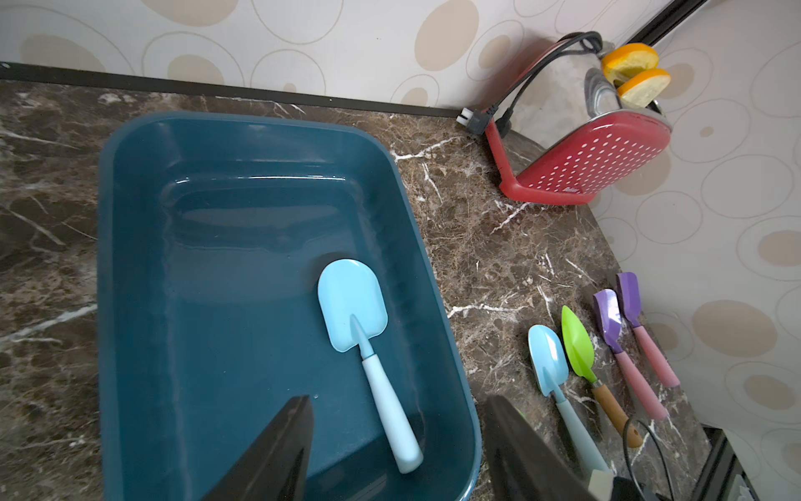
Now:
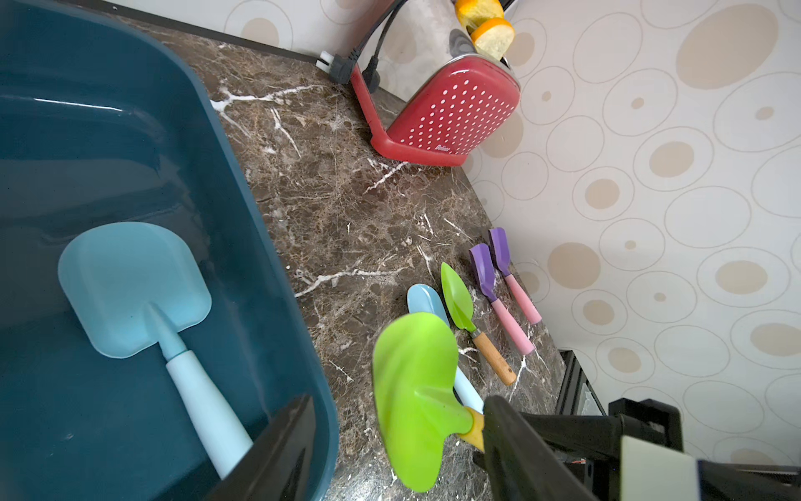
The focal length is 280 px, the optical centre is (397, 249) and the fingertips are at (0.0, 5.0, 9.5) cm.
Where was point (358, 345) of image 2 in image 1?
[482, 373]
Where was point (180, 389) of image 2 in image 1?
[370, 380]
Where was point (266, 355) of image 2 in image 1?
[420, 367]
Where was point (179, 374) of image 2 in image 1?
[371, 370]
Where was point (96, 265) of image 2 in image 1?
[332, 287]
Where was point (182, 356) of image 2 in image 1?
[372, 357]
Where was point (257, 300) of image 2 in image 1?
[419, 323]
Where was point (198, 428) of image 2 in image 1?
[380, 411]
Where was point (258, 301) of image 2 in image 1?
[420, 324]
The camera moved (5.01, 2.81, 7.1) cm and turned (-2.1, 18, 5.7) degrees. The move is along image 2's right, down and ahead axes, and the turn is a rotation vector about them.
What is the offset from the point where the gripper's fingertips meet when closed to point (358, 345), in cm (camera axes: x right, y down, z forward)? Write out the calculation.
In image 1: (482, 373)
Lens distortion: small
Without the rotation = (482, 373) rotated by (2.1, -18, -5.7) degrees = (402, 351)
Parallax in x = 402 - 358 = 44 px
Pixels from centre = 402 - 397 = 5 px
Depth = (focal length * move right - pixels from centre * move ahead) / parallax = (280 * 5.01 - 5 * 7.1) / 44 = (1402.8 - 35.5) / 44 = 1367.3 / 44 = 31.1 cm
Right of the camera ≈ -4.3 cm
Down from the camera ≈ 10.0 cm
From the fingertips = (right, down, depth) - fingertips = (-4.3, 10.0, 31.1) - (0.0, 5.0, 9.5) = (-4.3, 5.0, 21.6) cm
Would the fingertips close on that exact spot? no
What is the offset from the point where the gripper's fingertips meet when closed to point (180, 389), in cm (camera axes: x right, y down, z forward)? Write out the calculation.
In image 1: (370, 380)
Lens distortion: small
Without the rotation = (370, 380) rotated by (2.1, -18, -5.7) degrees = (291, 384)
Parallax in x = 291 - 180 = 111 px
Pixels from centre = 291 - 397 = -106 px
Depth = (focal length * move right - pixels from centre * move ahead) / parallax = (280 * 5.01 - (-106) * 7.1) / 111 = (1402.8 - (-752.6)) / 111 = 2155.4 / 111 = 19.4 cm
Right of the camera ≈ -15.0 cm
Down from the camera ≈ 9.0 cm
From the fingertips = (right, down, depth) - fingertips = (-15.0, 9.0, 19.4) - (0.0, 5.0, 9.5) = (-15.0, 4.0, 9.9) cm
Would the fingertips close on that exact spot? no
